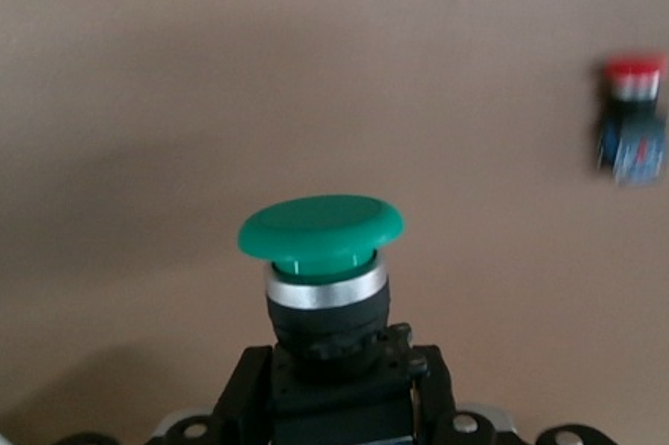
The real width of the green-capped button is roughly 3.7 centimetres.
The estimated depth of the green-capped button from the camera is 13.7 centimetres.
